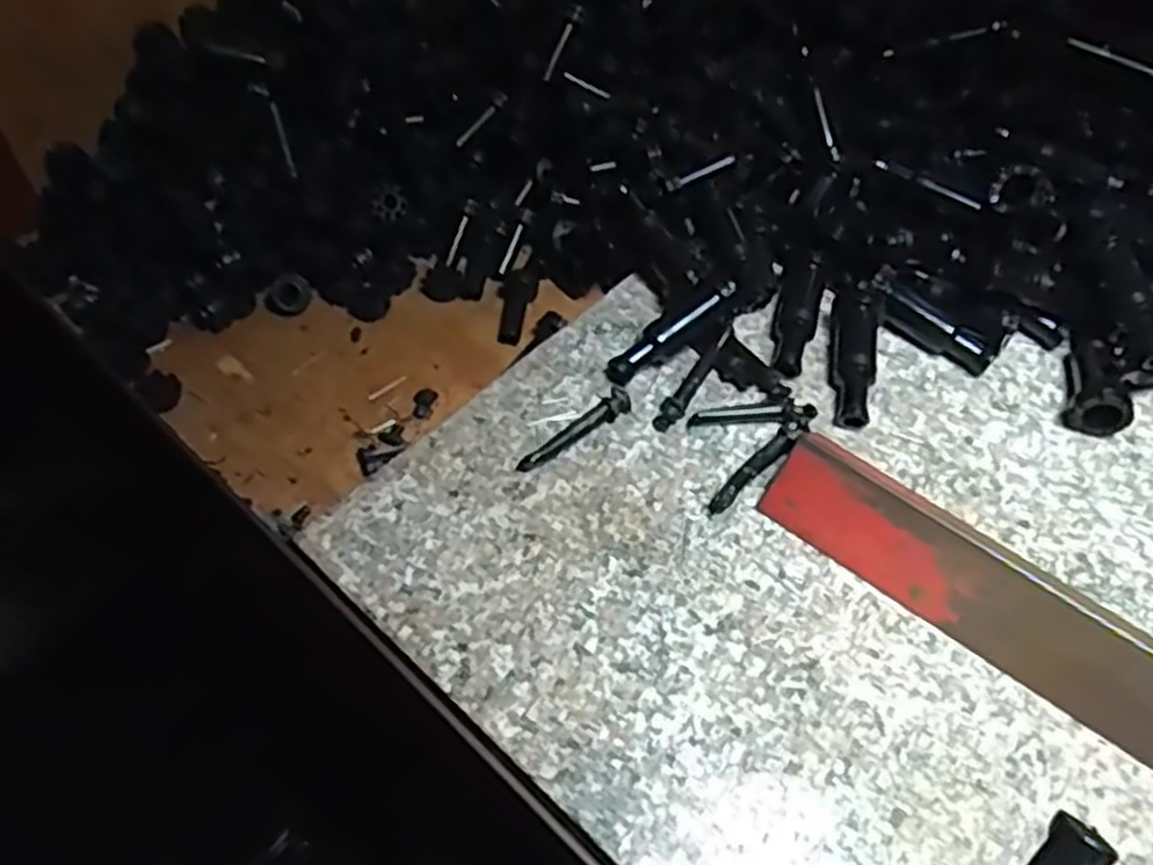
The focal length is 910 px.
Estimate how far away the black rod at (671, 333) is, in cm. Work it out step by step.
Edges: (605, 375), (737, 287)
Physical span ≈ 7.1 cm
Apparent span = √((737 − 605)² + (375 − 287)²) = 159 px
Depth = focal length × physical span ÷ apparent span = 910 × 7.1 ÷ 159 = 40.6 cm
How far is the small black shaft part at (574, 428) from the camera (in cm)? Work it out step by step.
Edges: (523, 472), (626, 391)
Physical span ≈ 5.7 cm
Apparent span = √((626 − 523)² + (472 − 391)²) = 131 px
Depth = focal length × physical span ÷ apparent span = 910 × 5.7 ÷ 131 = 39.6 cm
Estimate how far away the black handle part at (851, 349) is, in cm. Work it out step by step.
Edges: (857, 285), (847, 428)
Physical span ≈ 6.5 cm
Apparent span = √((857 − 847)² + (428 − 285)²) = 143 px
Depth = focal length × physical span ÷ apparent span = 910 × 6.5 ÷ 143 = 41.4 cm
